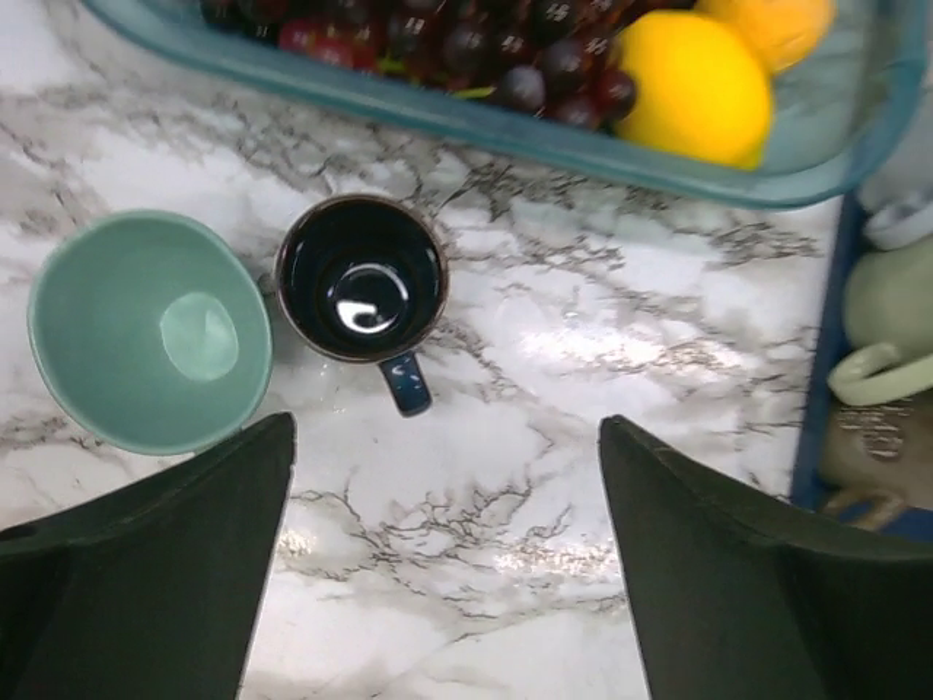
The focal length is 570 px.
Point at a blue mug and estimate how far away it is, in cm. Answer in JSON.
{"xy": [360, 266], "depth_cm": 27.6}
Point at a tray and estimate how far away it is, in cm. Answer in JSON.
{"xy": [847, 102], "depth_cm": 33.3}
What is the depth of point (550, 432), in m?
0.30
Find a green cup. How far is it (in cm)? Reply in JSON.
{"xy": [150, 334], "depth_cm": 26.5}
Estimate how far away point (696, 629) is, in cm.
8.8
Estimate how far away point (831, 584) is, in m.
0.06
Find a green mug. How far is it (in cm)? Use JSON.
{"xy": [889, 288], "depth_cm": 30.0}
